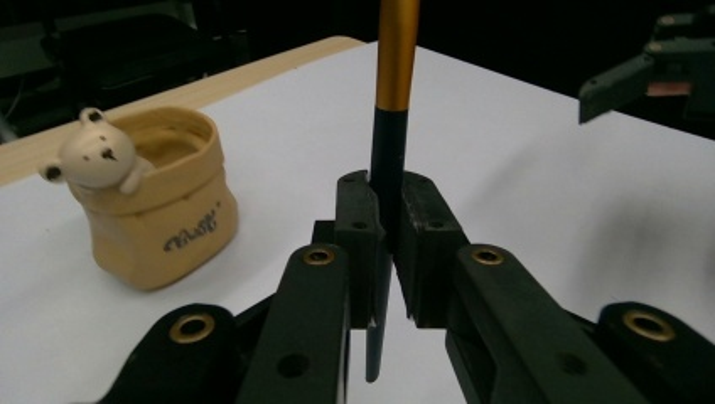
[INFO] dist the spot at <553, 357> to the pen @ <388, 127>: 6.0 cm
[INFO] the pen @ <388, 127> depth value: 9.0 cm
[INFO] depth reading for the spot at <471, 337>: 7.4 cm
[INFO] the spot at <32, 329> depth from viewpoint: 19.2 cm
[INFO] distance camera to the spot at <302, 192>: 28.5 cm
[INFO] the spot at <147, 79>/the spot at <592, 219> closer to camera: the spot at <592, 219>
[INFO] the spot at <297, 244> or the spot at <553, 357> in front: the spot at <553, 357>
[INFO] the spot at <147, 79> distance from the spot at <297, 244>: 93.5 cm
